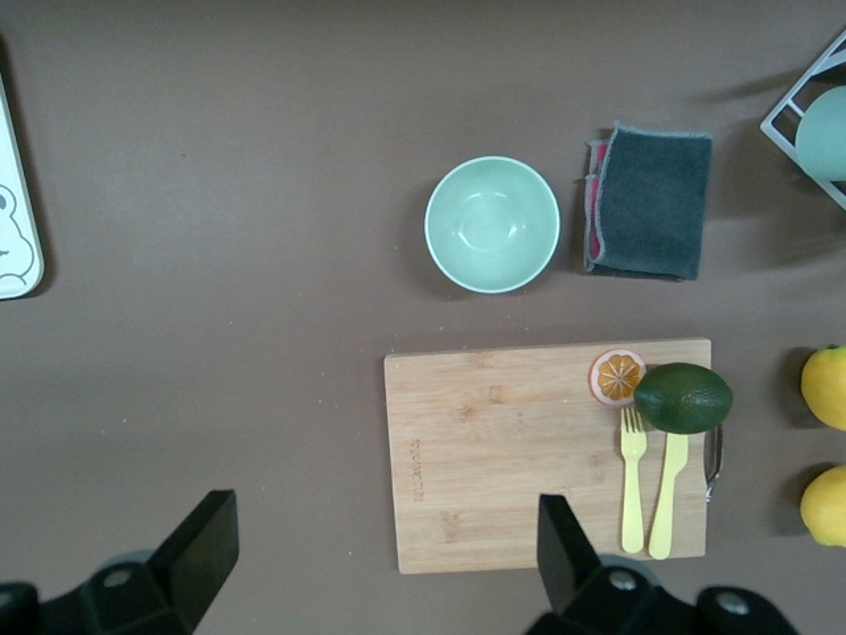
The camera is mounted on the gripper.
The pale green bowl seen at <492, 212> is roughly 4.7 inches across.
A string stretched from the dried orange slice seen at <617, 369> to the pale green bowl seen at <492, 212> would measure 7.8 inches.
